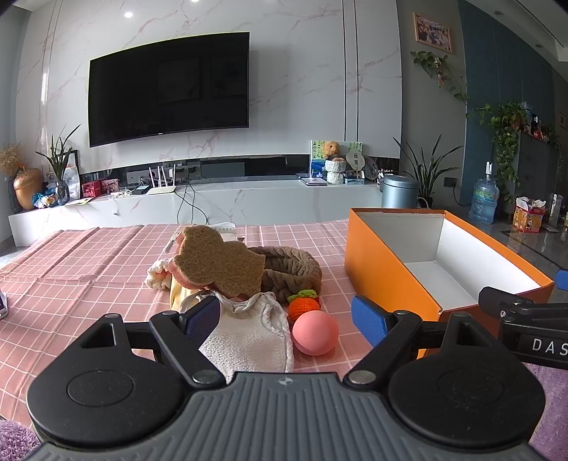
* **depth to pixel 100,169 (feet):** 5
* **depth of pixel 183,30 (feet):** 4
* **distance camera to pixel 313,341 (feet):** 1
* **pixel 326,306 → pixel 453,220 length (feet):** 1
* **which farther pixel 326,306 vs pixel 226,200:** pixel 226,200
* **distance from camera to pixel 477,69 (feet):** 5
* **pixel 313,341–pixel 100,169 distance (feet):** 7
